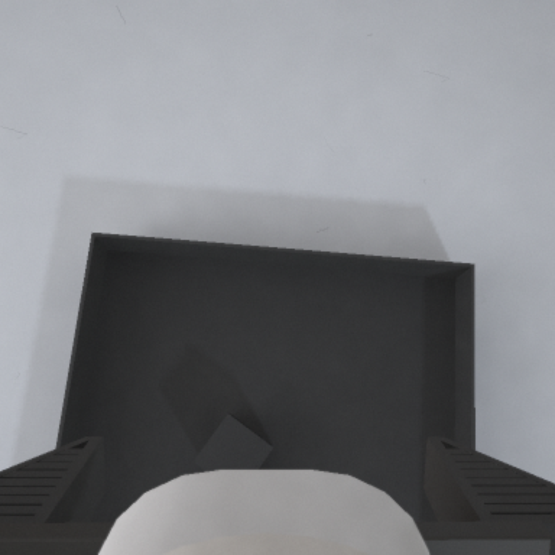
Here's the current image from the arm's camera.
[INFO] L/R offset from the gripper to the point at (188, 41): 2 inches to the left
[INFO] the tray located at (269, 362) observed depth: 15 inches
